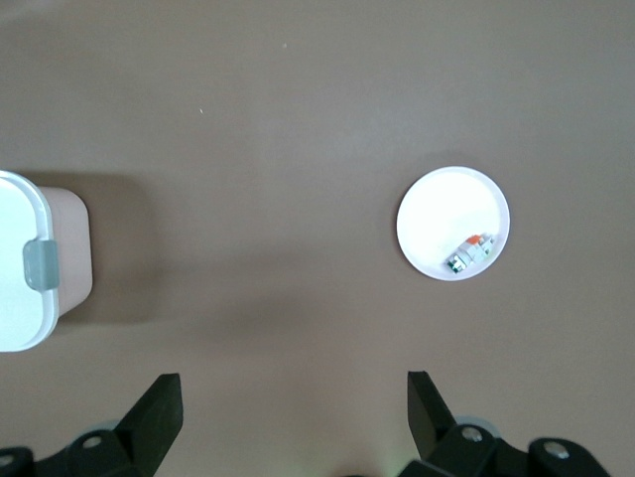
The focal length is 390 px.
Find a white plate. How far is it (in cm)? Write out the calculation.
Location: (432, 204)
Edge pixels: (396, 223), (510, 223)
Size in pixels = 510 - 396 = 114 px
Real size ~ 18.7 cm
Distance = focal length * real size / size in pixels = 390 * 18.7 / 114 = 64.0 cm
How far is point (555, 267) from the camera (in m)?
0.650
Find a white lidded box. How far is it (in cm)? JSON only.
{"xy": [20, 269], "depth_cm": 49.1}
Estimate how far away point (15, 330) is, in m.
0.503
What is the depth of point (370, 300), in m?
0.656
